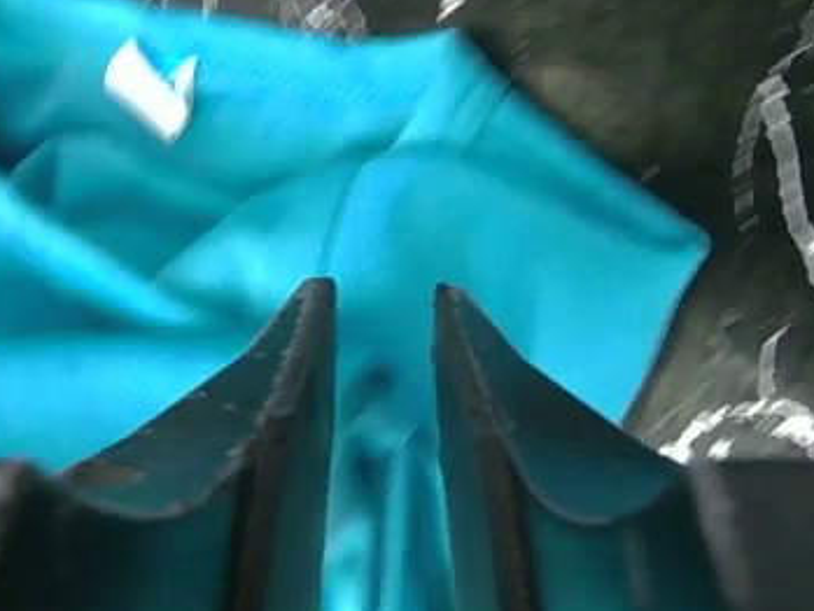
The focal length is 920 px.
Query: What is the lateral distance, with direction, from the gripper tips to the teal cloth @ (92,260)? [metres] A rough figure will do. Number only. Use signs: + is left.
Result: 0.06
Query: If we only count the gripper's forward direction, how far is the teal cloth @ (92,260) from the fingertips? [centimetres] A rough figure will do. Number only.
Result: 3
